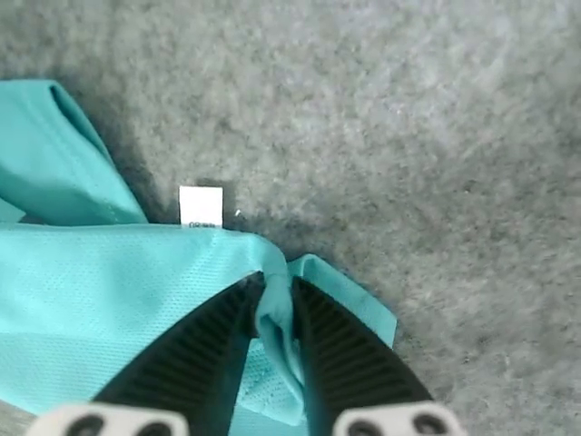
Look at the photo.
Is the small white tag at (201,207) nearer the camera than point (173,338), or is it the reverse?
point (173,338)
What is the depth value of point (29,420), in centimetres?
approx. 20.7 cm
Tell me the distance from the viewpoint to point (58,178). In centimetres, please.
approx. 12.5 cm
